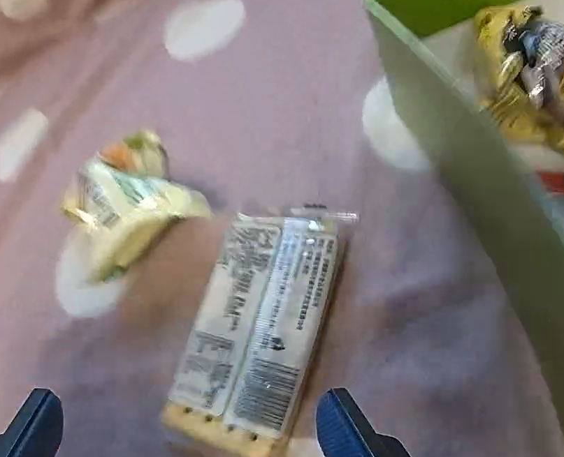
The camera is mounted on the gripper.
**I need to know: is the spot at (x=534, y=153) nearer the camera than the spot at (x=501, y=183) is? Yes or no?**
No

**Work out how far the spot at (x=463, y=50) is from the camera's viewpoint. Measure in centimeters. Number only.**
18.8

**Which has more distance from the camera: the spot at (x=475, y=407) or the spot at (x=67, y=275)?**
spot at (x=67, y=275)

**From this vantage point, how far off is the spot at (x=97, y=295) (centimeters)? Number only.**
22.7

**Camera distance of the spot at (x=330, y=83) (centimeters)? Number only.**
23.5

